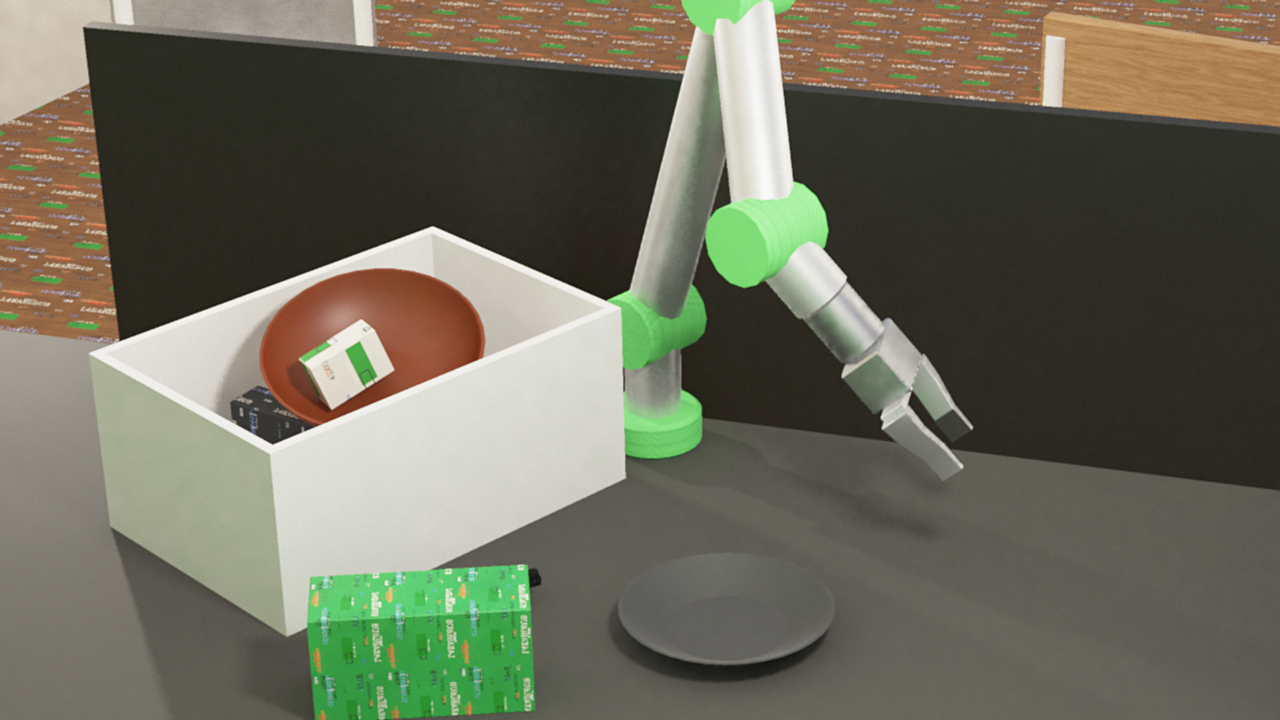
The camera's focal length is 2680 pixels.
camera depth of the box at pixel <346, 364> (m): 2.31
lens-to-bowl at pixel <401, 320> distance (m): 2.39
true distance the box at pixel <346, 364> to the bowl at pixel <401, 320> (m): 0.10
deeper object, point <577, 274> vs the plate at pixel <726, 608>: point <577, 274>
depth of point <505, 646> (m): 2.06
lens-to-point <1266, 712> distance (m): 2.07
